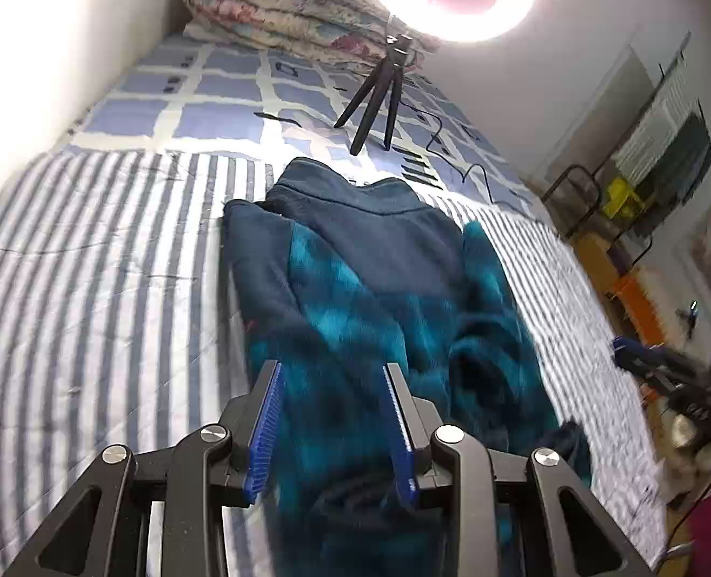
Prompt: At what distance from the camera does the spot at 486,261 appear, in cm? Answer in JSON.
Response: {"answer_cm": 33.0}

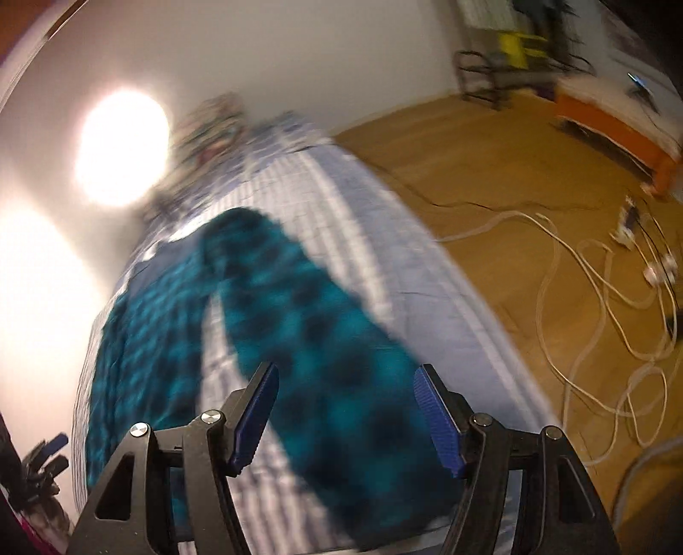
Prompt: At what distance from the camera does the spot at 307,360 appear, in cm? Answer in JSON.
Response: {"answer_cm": 23.0}

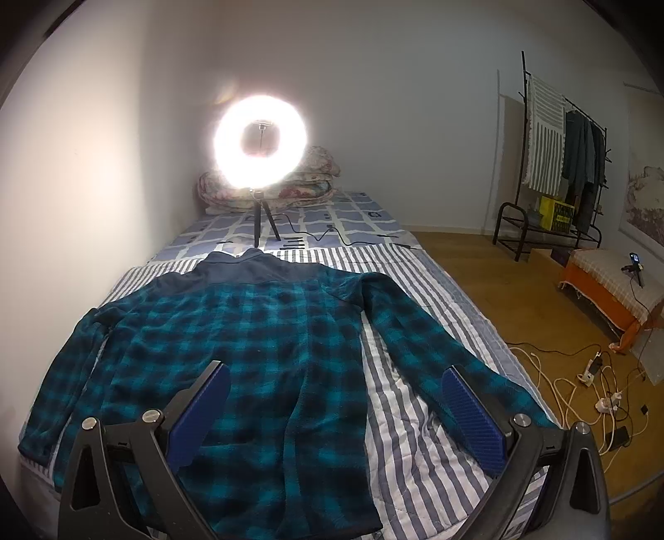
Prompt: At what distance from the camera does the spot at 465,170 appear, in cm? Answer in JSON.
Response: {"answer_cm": 179.4}

